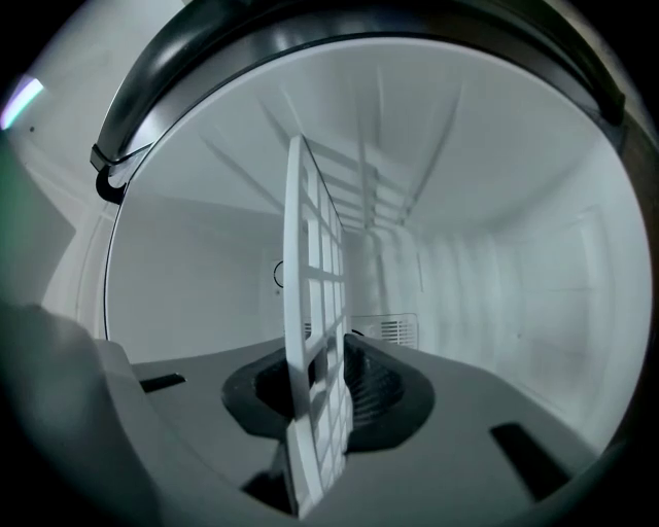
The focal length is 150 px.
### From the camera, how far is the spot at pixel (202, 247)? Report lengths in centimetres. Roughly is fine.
about 15 centimetres

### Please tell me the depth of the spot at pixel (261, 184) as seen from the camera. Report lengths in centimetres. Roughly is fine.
about 11 centimetres

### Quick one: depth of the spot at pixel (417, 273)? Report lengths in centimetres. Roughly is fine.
about 20 centimetres

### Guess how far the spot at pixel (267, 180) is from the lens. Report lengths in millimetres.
about 106 millimetres

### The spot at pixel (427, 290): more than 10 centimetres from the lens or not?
yes

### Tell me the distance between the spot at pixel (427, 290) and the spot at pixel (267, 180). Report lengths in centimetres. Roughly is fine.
about 23 centimetres

